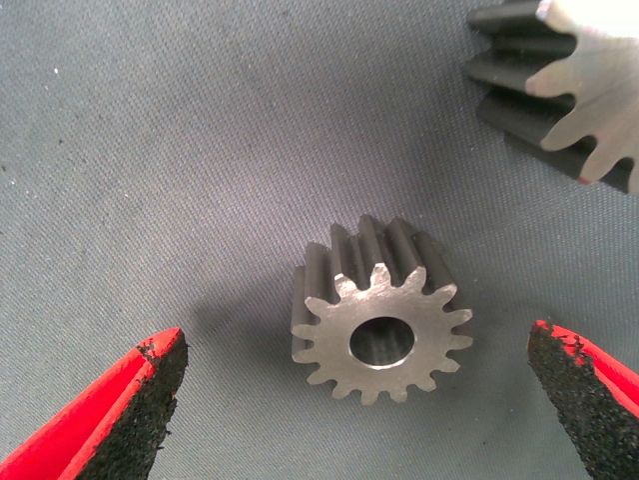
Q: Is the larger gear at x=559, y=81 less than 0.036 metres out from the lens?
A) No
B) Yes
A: A
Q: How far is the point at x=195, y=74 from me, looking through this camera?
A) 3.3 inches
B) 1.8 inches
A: A
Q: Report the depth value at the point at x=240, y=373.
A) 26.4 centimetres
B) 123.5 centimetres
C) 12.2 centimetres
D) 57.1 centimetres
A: C
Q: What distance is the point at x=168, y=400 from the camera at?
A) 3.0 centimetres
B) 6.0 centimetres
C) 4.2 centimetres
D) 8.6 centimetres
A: D
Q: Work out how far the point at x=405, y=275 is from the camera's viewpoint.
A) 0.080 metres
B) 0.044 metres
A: A
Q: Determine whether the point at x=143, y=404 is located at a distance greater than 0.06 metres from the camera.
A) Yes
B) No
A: A
